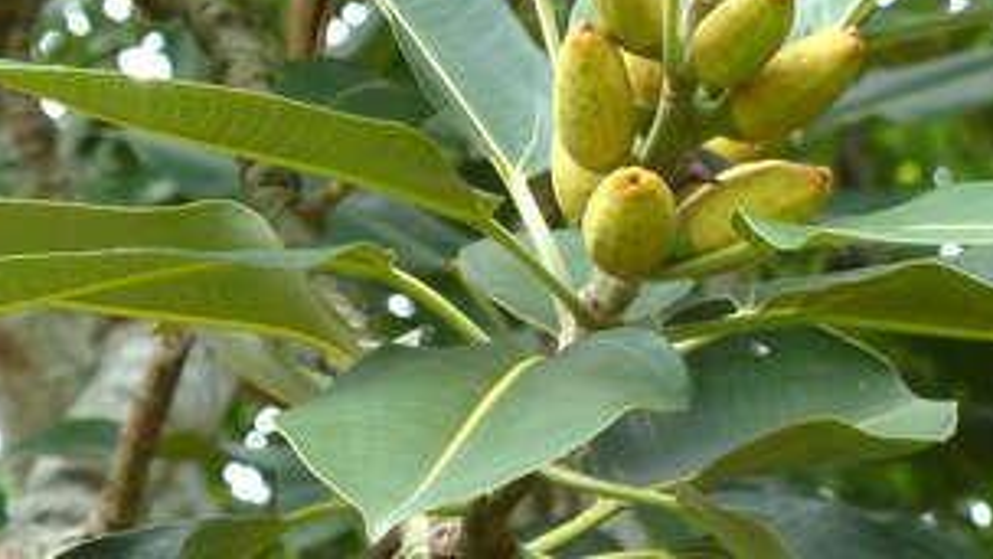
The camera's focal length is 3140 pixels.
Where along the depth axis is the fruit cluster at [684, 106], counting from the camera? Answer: approx. 651 mm
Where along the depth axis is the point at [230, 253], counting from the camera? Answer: approx. 643 mm
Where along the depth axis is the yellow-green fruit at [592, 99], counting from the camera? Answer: approx. 634 mm
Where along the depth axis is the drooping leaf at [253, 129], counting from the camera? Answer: approx. 623 mm
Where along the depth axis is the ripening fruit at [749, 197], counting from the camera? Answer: approx. 648 mm
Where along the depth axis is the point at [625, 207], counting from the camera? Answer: approx. 627 mm
